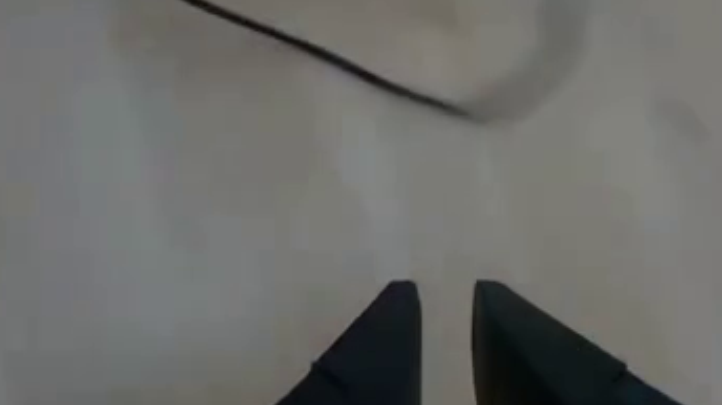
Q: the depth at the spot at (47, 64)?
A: Approximately 16.5 cm.
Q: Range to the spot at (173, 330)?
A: About 15.5 cm from the camera.
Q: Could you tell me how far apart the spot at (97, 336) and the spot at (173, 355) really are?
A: I get 1.8 cm.
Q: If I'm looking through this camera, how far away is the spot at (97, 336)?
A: Around 15.4 cm.
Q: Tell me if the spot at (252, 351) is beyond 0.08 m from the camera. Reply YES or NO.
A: YES
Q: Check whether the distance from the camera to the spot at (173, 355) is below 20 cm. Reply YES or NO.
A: YES
